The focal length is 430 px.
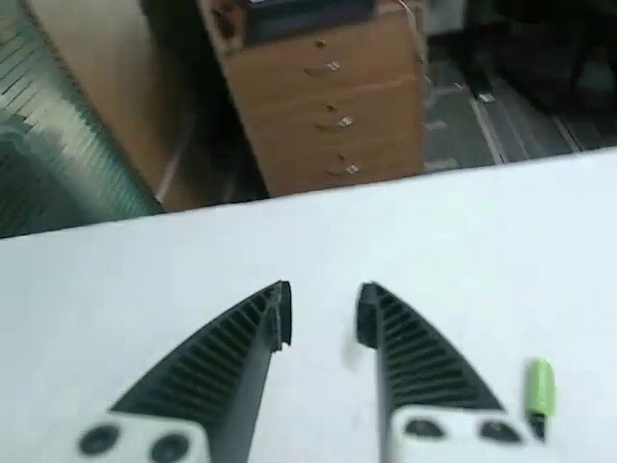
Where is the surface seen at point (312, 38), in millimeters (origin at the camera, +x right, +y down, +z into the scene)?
(-11, -468, 1054)

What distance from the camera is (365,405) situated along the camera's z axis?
33.3 cm

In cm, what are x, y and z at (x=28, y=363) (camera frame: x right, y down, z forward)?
(-28.6, 13.0, 43.0)

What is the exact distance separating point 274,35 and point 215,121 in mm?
618

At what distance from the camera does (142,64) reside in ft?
4.008

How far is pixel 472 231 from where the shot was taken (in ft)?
1.396

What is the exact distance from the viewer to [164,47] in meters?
1.343

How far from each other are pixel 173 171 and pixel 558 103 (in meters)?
1.436

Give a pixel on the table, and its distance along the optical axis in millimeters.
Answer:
[482,240], 415 millimeters

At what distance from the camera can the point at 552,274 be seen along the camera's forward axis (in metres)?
0.375

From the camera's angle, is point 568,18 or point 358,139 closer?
point 358,139

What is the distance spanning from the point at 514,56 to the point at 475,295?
1955 millimetres

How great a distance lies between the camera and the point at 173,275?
470 millimetres

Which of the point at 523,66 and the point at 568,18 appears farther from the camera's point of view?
the point at 523,66

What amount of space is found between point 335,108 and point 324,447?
1007 millimetres

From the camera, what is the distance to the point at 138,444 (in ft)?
0.226

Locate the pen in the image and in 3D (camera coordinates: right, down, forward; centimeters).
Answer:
[540, 386], at (16.0, 11.1, 31.4)

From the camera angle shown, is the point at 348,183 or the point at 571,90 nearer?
the point at 348,183

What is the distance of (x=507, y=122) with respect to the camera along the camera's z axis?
167.7 cm
